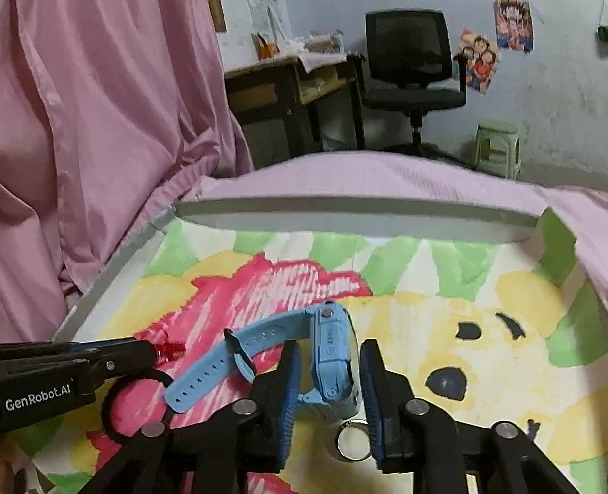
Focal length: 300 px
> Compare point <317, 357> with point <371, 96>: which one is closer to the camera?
point <317, 357>
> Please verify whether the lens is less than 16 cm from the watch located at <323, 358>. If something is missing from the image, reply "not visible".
yes
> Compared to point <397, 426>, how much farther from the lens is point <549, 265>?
10.8 cm
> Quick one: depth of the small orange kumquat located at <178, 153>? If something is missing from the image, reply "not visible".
not visible
